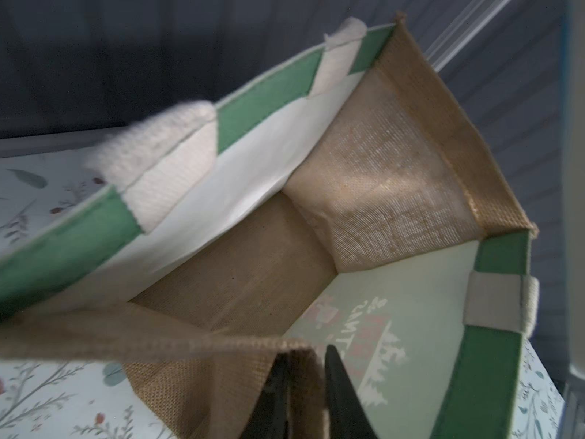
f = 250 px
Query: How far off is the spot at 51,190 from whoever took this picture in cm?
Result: 25.5 centimetres
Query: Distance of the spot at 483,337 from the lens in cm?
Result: 13.4 centimetres
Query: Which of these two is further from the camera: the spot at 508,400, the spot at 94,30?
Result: the spot at 94,30
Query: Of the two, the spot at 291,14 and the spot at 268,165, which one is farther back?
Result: the spot at 291,14
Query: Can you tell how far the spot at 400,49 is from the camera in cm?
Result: 16.3 centimetres
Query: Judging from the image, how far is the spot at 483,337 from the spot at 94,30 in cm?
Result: 35.9 centimetres
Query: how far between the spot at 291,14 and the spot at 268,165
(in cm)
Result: 21.6 centimetres
